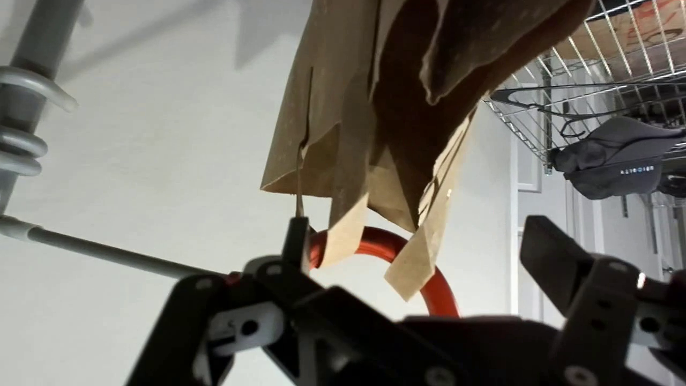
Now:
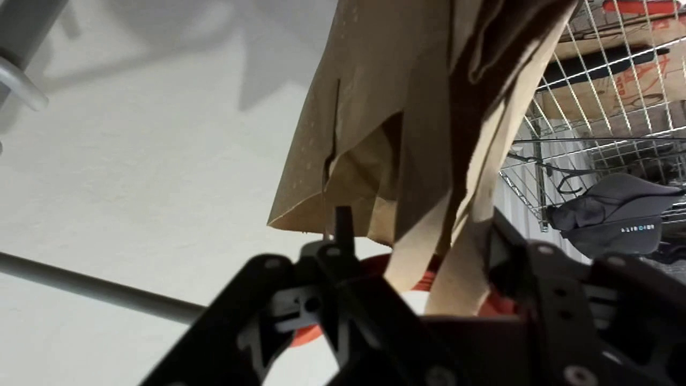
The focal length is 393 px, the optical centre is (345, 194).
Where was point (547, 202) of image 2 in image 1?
[551, 145]
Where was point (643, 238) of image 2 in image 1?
[642, 179]
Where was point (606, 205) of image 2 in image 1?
[607, 148]
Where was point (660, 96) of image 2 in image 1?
[677, 31]
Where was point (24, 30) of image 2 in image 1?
[48, 41]
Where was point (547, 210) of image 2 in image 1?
[551, 153]
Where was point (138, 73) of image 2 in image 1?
[146, 49]
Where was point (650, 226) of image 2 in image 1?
[650, 167]
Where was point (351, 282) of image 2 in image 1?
on the gripper
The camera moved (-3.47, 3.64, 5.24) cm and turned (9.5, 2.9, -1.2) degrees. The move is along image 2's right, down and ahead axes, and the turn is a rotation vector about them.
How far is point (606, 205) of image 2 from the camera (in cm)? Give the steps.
Same point in image 1: (607, 148)
Lens distortion: small
Without the rotation = (607, 148) rotated by (-9.5, -2.9, 1.2) degrees = (578, 219)
Parallax in x = 578 - 606 = -28 px
Pixels from centre = 578 - 345 = 233 px
Depth = (focal length * move right - pixels from centre * move ahead) / parallax = (393 * (-3.47) - 233 * 5.24) / (-28) = (-1363.71 - 1220.92) / (-28) = -2584.63 / (-28) = 92.3 cm
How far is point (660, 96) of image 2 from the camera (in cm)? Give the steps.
Same point in image 1: (677, 31)
Lens distortion: small
Without the rotation = (677, 31) rotated by (-9.5, -2.9, 1.2) degrees = (632, 114)
Parallax in x = 632 - 660 = -28 px
Pixels from centre = 632 - 345 = 287 px
Depth = (focal length * move right - pixels from centre * move ahead) / parallax = (393 * (-3.47) - 287 * 5.24) / (-28) = (-1363.71 - 1503.88) / (-28) = -2867.59 / (-28) = 102.4 cm
